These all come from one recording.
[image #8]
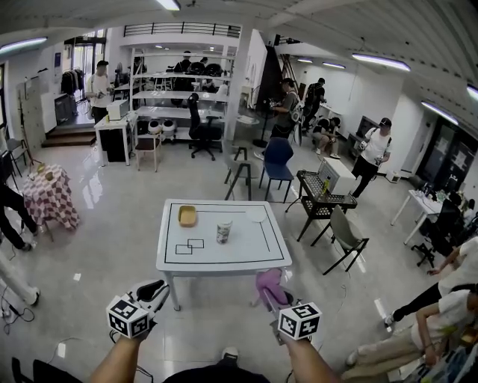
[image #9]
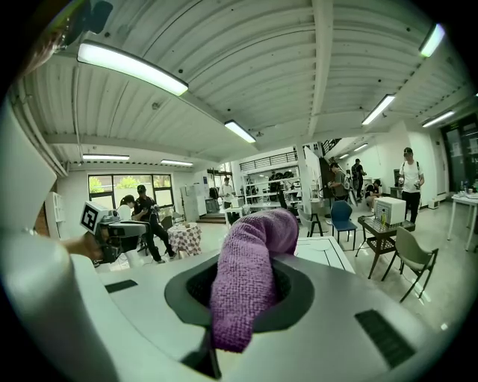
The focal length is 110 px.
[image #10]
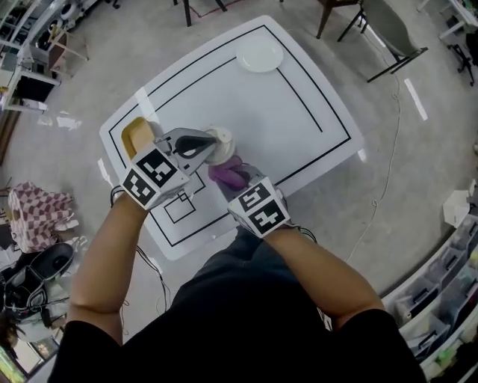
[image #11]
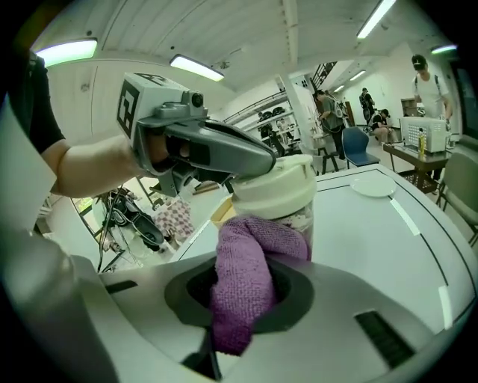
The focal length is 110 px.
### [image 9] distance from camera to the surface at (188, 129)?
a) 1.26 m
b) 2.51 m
b)

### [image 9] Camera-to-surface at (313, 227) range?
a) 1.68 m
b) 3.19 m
a)

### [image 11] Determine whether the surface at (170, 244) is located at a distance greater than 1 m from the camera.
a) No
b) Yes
b)

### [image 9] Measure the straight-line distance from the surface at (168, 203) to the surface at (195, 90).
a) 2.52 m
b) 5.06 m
b)

